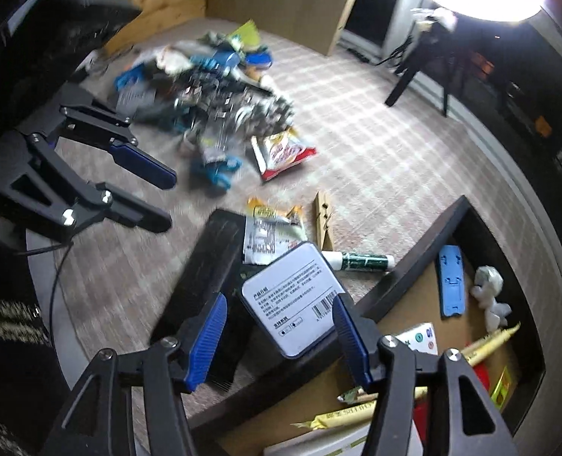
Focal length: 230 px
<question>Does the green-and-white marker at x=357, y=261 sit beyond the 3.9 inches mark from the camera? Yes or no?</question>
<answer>Yes</answer>
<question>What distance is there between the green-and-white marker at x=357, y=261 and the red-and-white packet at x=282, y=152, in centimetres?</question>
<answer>Roughly 13.8 centimetres.</answer>
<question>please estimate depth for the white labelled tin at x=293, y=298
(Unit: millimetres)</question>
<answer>About 161 millimetres.</answer>
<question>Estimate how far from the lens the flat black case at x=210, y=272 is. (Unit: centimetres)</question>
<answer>18.2 centimetres.</answer>
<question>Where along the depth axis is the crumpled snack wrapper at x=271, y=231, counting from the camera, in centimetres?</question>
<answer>19.8 centimetres from the camera.</answer>
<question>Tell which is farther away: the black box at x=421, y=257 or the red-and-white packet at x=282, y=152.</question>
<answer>the red-and-white packet</answer>
